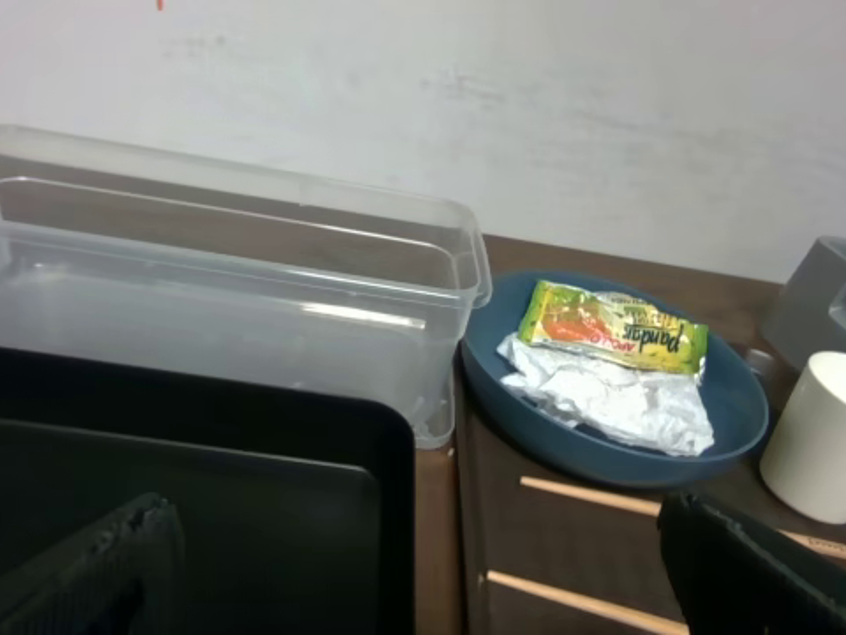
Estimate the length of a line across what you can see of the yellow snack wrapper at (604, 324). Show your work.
Physical size ≈ 13.1 cm
Endpoints: (529, 307), (706, 349)
Size in the image = √((706 - 529)² + (349 - 307)²) = 182 px
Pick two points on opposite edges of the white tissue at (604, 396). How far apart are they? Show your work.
Physical size ≈ 12.6 cm
Endpoints: (511, 375), (708, 421)
Size in the image = √((708 - 511)² + (421 - 375)²) = 202 px
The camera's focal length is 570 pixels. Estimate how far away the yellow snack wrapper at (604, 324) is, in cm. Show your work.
Depth = focal length · physical size / size in the image = 570 · 13.1 / 182 = 41.0 cm
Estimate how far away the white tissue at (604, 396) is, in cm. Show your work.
Depth = focal length · physical size / size in the image = 570 · 12.6 / 202 = 35.6 cm
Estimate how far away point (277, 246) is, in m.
0.410
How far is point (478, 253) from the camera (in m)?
0.335
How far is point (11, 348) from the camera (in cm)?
28.8
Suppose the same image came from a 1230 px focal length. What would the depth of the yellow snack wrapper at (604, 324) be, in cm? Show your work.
Depth = focal length · physical size / size in the image = 1230 · 13.1 / 182 = 88.5 cm
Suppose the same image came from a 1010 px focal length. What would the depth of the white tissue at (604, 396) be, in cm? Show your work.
Depth = focal length · physical size / size in the image = 1010 · 12.6 / 202 = 63.0 cm
